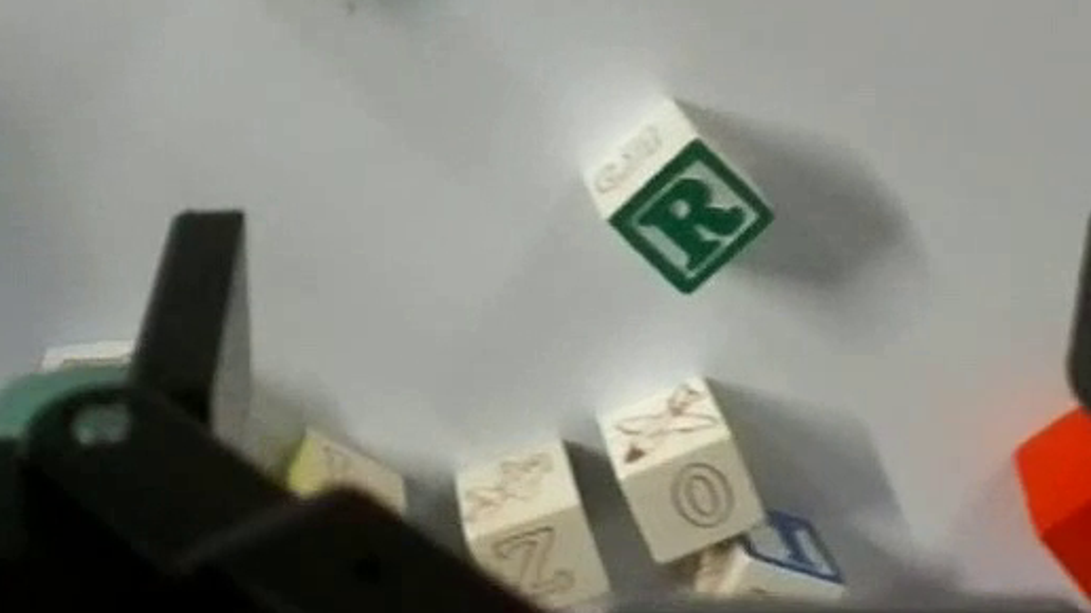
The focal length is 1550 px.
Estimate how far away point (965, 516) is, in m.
0.437
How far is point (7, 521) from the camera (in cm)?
11.2
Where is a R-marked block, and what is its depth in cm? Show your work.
Pixel: (681, 201)
Opposite edges: (622, 137), (730, 259)
Size in the image = sqrt((730 - 622)^2 + (259 - 137)^2) = 163 px
Real size ≈ 3.9 cm
Distance = focal length * real size / size in the image = 1550 * 3.9 / 163 = 37.1 cm
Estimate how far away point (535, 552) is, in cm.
39.4
